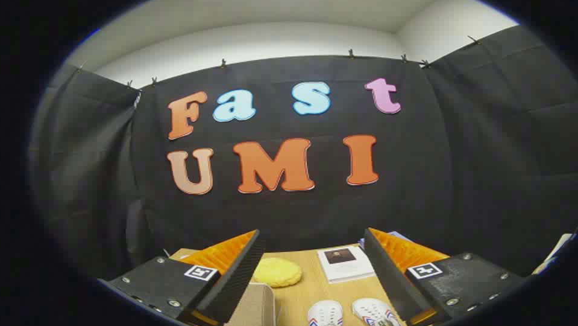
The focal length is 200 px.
| Euclidean the wooden table seen at (299,300)–the white booklet seen at (345,263) | 29.1cm |
| depth at the wooden table seen at (299,300) | 47.0cm |
| camera depth of the spot at (268,31) | 139.9cm |
| the spot at (321,199) vs the white booklet seen at (345,263) nearer | the white booklet seen at (345,263) |
| the spot at (285,308) observed depth | 43.9cm |
